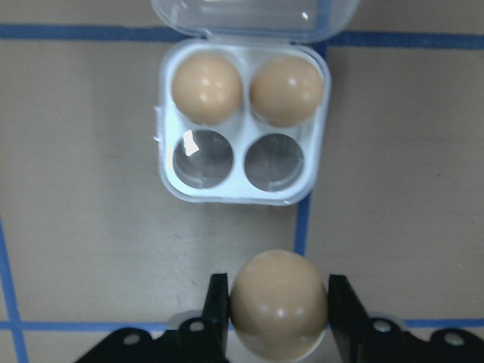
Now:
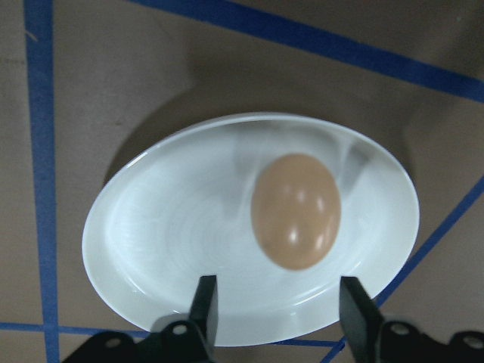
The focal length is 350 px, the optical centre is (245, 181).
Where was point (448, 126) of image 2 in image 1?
[448, 310]
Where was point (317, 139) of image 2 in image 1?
hidden
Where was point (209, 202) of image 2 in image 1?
out of view
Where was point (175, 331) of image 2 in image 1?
on the gripper
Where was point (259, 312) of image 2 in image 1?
out of view
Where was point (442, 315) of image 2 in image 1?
out of view
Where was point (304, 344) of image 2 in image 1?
out of view
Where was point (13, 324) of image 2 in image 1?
out of view
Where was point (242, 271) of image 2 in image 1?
out of view
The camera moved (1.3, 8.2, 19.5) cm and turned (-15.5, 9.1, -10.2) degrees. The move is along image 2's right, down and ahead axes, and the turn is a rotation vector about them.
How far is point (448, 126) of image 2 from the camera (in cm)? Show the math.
In image 1: (448, 310)
Lens distortion: small
Without the rotation = (448, 310) rotated by (15.5, -9.1, 10.2) degrees = (355, 230)
Shift in y = 230 - 126 = 104 px
Pixels from centre = 230 - 181 = 49 px
Depth = (focal length × move down - pixels from centre × move ahead) / shift = (350 × 8.2 - 49 × 19.5) / 104 = (2870 - 955.5) / 104 = 1914.5 / 104 = 18.4 cm
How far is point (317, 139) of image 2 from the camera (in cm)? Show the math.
In image 1: hidden, so can't triangulate
Depth ≈ 17.2 cm
